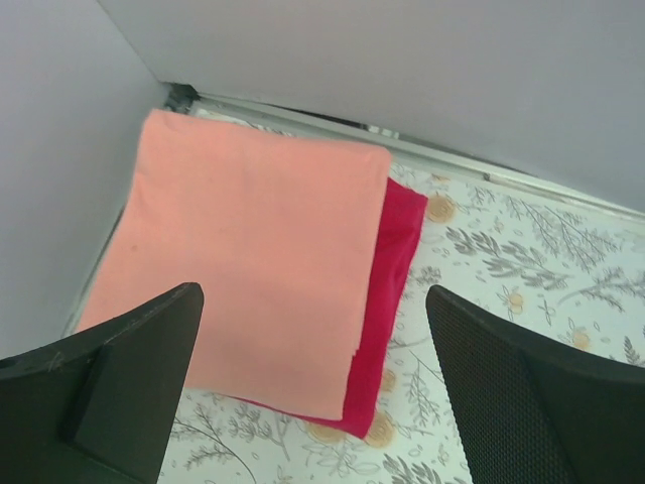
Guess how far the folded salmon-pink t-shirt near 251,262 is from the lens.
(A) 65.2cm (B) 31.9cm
B
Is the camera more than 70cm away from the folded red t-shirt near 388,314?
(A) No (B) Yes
A
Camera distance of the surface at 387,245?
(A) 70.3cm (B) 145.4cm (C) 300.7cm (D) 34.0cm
D
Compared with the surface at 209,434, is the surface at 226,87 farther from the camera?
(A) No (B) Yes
B
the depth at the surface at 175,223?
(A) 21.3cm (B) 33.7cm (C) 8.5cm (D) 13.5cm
B
